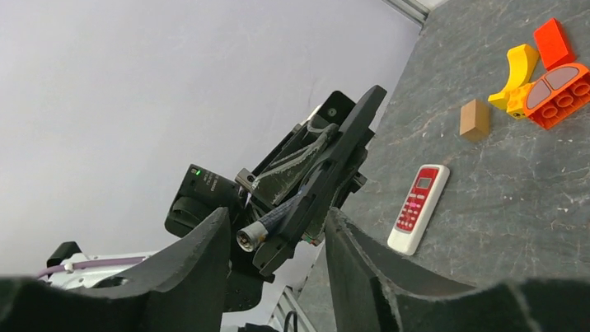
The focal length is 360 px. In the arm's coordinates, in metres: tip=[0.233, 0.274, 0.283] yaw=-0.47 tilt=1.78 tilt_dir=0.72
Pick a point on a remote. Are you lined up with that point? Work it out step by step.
Remote: pixel (433, 175)
Going straight down, the gripper lands at: (290, 220)
Offset right in the image ≈ -0.013 m, ignoring height (the point only appears right of the landing spot because of the viewpoint)
Offset up in the image ≈ 0.317 m
Image right, in the arm's axes = (cos(yaw), sin(yaw)) = (cos(-0.47), sin(-0.47)) = (0.892, -0.453)
Image up, in the arm's axes = (-sin(yaw), cos(yaw)) = (0.453, 0.892)
Move = offset right * image right + offset up * image up = -0.013 * (0.892, -0.453) + 0.317 * (0.453, 0.892) = (0.132, 0.289) m
Goal = tip + move = (0.233, 0.274) + (0.132, 0.289) = (0.365, 0.563) m
Length of the move = sqrt(0.132^2 + 0.289^2) = 0.318 m
Lined up (within 0.02 m)? 0.318 >= 0.02, so no
